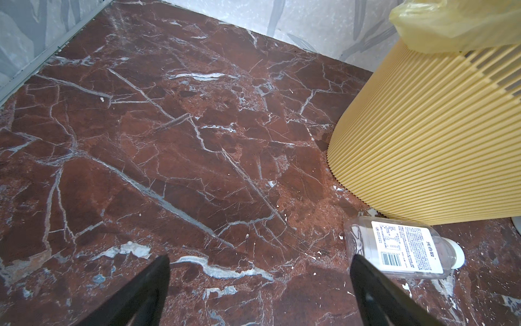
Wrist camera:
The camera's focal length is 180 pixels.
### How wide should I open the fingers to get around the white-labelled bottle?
~72 mm

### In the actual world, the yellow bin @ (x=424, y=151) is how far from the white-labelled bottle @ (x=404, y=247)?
~125 mm

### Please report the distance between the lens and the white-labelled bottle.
~237 mm

